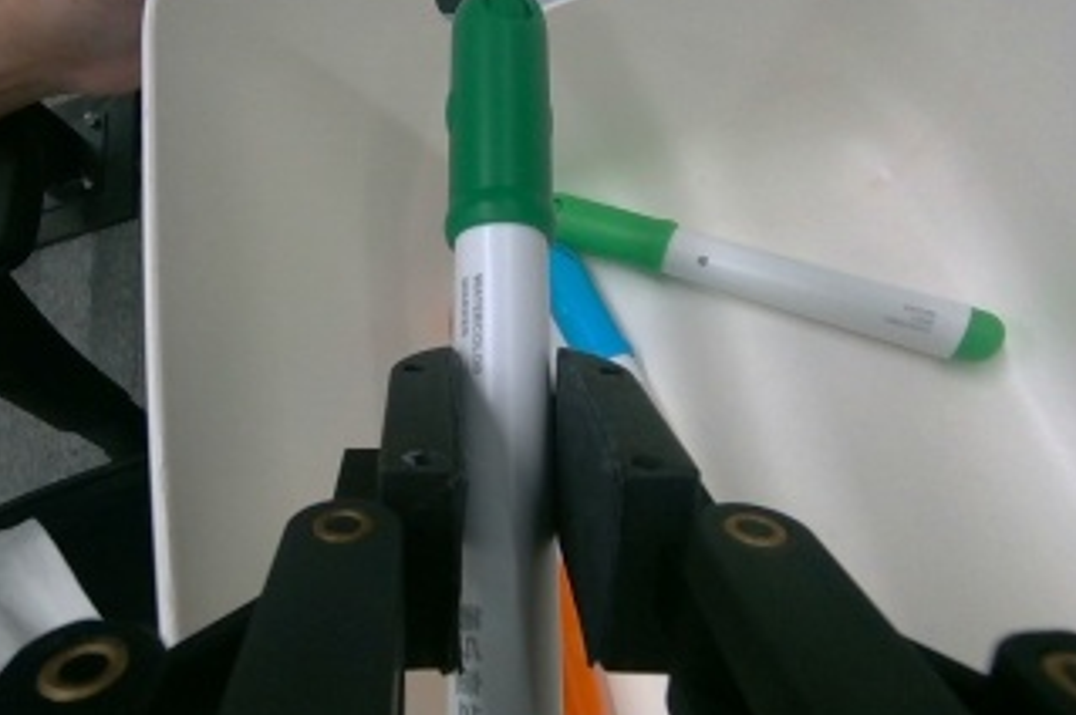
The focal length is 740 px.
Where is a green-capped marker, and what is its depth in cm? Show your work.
Position in the image: (500, 136)
Edges: (446, 112), (551, 112)
Span in the image = 551 − 446 = 105 px
True span ≈ 1.7 cm
Distance = focal length × true span ÷ span in the image = 740 × 1.7 ÷ 105 = 12.0 cm
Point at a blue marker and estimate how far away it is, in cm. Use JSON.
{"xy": [591, 325], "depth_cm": 22.0}
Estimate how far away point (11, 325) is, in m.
0.405
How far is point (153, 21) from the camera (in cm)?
12.6
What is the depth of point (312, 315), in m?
0.154
